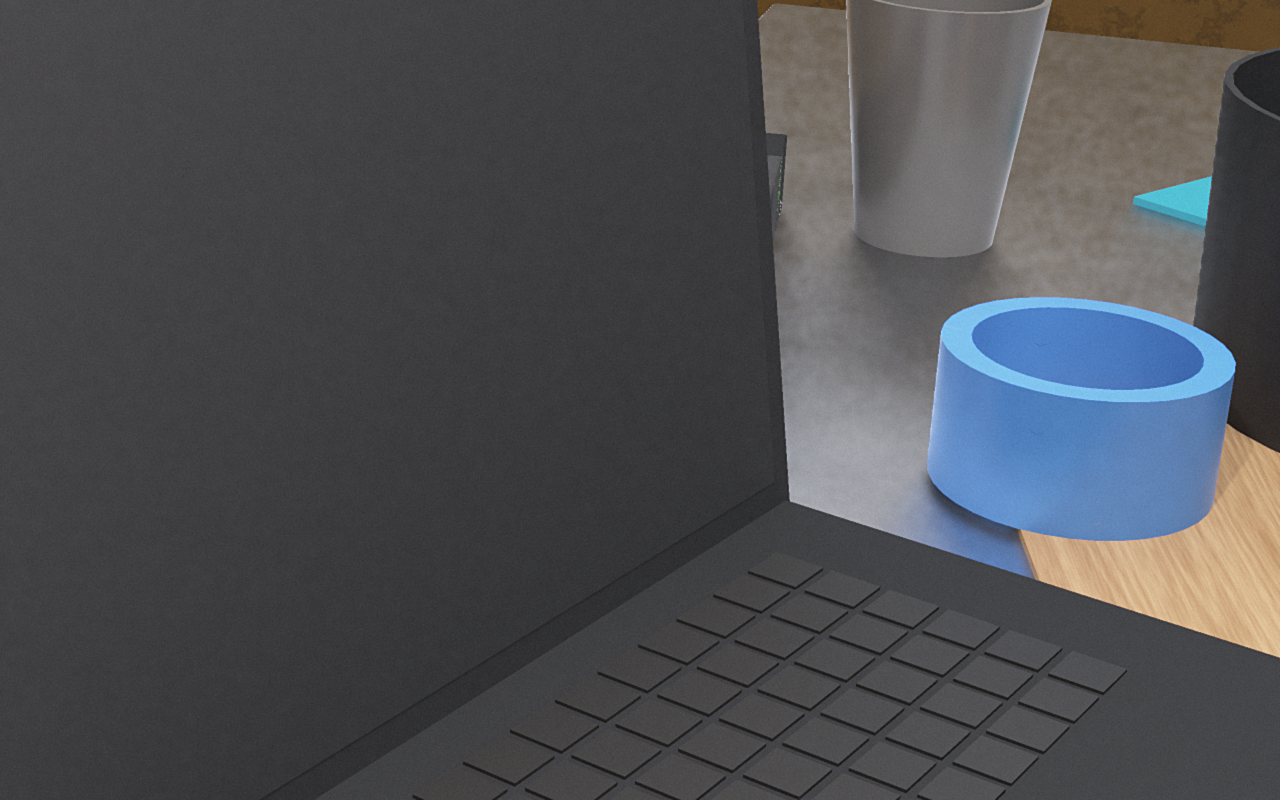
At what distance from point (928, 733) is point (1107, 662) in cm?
6.8

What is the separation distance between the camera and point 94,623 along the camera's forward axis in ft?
1.485

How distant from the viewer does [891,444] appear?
76.8 cm

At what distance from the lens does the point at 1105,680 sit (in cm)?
58.6

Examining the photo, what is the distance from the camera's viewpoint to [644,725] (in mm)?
552

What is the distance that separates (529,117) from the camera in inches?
21.88

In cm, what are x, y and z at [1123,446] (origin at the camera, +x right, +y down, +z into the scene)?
(15.2, 1.5, 68.4)

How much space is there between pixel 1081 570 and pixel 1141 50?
0.764 m

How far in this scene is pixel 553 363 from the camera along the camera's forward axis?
0.575 meters

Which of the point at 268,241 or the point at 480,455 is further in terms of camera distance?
the point at 480,455

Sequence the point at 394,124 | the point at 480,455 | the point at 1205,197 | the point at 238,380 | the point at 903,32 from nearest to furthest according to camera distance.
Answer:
the point at 238,380 < the point at 394,124 < the point at 480,455 < the point at 903,32 < the point at 1205,197

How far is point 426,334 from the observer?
53.1 cm

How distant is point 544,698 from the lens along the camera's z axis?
564mm

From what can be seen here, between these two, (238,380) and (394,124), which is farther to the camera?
(394,124)

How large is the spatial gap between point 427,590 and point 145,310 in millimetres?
120

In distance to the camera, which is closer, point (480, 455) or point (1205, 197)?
point (480, 455)

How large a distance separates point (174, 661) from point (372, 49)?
0.147 m

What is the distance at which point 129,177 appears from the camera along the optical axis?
1.470 feet

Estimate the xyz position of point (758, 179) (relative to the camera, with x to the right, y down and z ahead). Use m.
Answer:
(0.035, -0.066, 0.651)

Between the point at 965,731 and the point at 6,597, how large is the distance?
0.247 metres

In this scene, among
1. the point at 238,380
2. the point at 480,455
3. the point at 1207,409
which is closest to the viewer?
the point at 238,380

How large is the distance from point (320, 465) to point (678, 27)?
7.02 inches

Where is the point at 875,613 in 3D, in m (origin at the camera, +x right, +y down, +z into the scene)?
(0.066, 0.060, 0.615)
